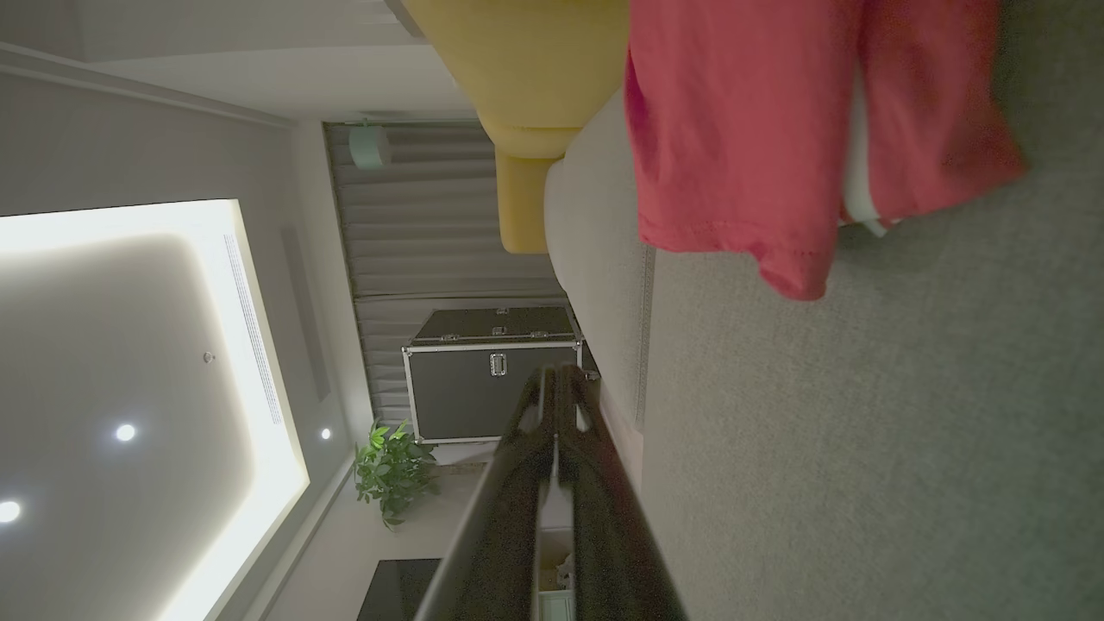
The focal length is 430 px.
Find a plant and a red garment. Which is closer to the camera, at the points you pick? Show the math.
Plant: at (392, 462), depth ≈ 340.1 cm
Red garment: at (742, 63), depth ≈ 13.9 cm
Comparison: 13.9 < 340.1
Answer: red garment
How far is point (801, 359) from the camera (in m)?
0.171
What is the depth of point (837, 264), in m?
0.152
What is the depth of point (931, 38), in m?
0.094
